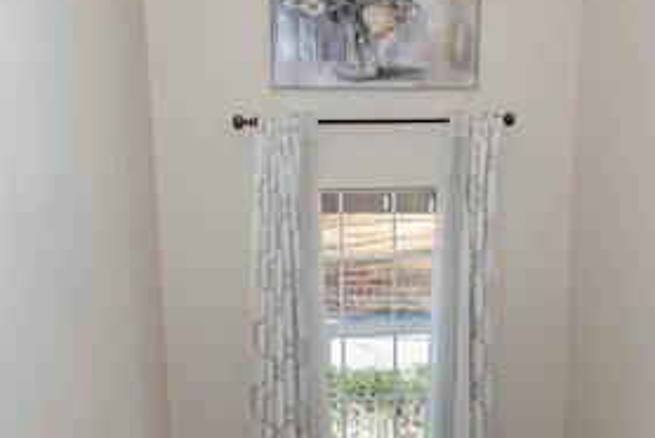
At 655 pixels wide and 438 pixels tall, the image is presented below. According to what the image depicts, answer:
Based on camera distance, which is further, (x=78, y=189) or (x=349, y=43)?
(x=349, y=43)

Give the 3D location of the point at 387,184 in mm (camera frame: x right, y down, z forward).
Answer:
(284, -153, 4065)

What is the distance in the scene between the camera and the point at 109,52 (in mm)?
2803

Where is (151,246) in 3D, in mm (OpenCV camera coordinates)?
(-732, 120, 3645)

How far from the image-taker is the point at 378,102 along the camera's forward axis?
400 centimetres

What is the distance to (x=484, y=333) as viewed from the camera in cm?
405

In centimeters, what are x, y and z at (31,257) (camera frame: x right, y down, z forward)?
(-62, 8, 183)

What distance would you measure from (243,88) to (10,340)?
7.92 ft

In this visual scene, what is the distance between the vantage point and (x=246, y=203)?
3984 millimetres

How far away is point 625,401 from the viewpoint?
11.7 ft

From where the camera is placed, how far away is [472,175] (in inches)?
157

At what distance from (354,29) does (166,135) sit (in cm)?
96

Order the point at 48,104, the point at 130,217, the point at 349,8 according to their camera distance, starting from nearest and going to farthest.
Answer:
the point at 48,104 → the point at 130,217 → the point at 349,8

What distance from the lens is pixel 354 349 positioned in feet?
14.1

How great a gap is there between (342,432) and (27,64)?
2959 millimetres

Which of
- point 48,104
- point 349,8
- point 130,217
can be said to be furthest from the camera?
point 349,8

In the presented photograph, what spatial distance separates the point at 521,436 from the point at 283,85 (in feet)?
6.86

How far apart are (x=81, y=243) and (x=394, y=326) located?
2.28 m

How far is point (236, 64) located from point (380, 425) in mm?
1916

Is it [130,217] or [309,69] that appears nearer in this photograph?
[130,217]

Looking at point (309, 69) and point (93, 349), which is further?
point (309, 69)

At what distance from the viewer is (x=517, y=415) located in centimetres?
426

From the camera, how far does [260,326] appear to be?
391 centimetres
